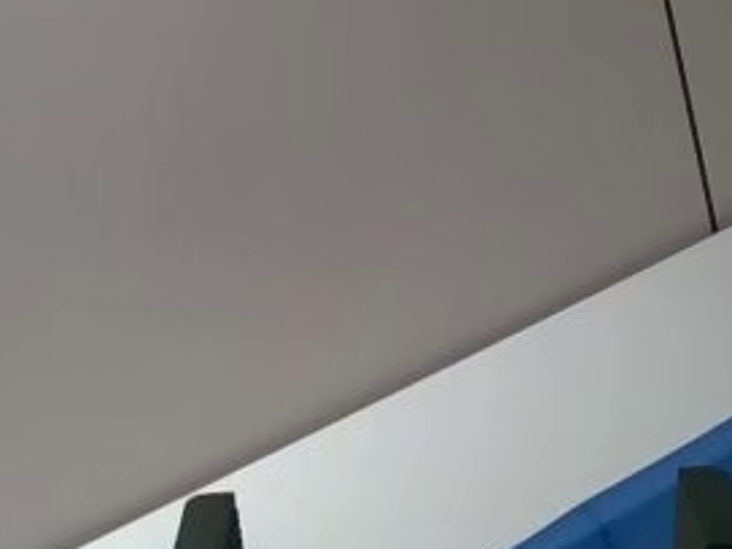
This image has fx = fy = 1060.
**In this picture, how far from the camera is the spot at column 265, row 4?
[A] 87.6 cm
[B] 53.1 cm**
[B] 53.1 cm

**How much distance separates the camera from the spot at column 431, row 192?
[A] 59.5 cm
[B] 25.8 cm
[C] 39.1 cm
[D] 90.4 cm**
[A] 59.5 cm

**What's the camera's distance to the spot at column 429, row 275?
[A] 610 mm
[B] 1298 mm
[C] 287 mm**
[A] 610 mm

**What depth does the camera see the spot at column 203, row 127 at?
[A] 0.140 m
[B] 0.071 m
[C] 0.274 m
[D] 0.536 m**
[D] 0.536 m

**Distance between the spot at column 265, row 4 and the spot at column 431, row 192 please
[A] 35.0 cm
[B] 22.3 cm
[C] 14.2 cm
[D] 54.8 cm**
[C] 14.2 cm

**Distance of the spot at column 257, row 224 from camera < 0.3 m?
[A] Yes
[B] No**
[B] No

